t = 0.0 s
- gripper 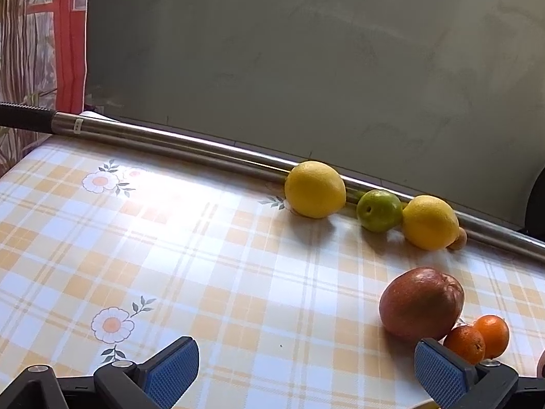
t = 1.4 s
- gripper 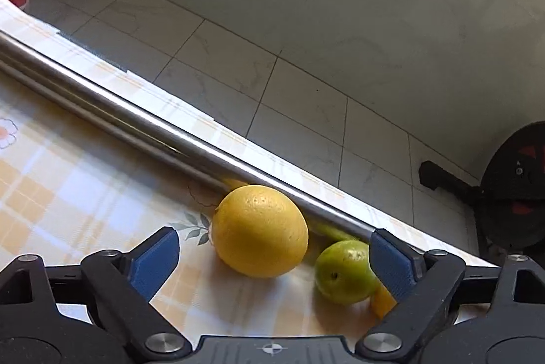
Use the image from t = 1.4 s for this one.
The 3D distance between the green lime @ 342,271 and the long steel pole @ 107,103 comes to 19.6cm.
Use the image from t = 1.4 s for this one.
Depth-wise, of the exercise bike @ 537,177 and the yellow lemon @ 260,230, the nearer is the yellow lemon.
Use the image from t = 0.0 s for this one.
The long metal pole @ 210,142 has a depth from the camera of 41.1cm.
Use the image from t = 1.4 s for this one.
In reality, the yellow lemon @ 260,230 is 6.3cm wide.
